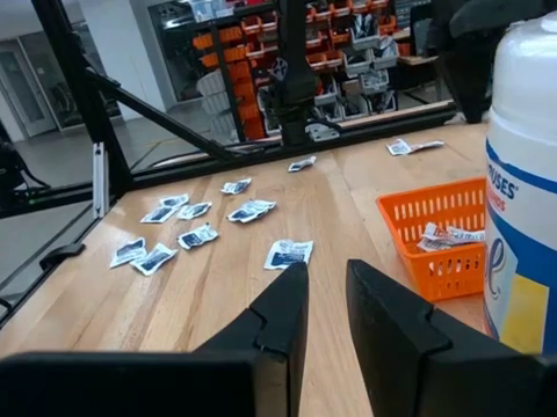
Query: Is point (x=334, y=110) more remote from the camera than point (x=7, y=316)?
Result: yes
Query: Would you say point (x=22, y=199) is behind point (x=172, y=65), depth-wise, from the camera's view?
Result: no
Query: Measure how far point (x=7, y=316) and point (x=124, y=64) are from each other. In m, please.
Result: 5.01
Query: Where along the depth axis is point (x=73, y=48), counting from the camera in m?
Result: 0.65
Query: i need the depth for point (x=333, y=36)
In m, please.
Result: 2.24
